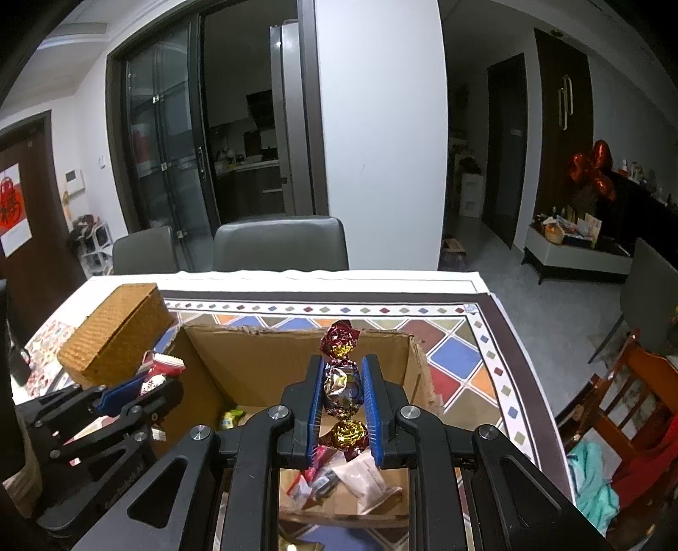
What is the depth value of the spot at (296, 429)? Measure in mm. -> 70 millimeters
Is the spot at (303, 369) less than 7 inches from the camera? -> No
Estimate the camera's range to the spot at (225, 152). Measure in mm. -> 3135 millimeters
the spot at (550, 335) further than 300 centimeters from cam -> No
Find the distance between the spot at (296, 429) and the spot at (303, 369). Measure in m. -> 0.179 meters
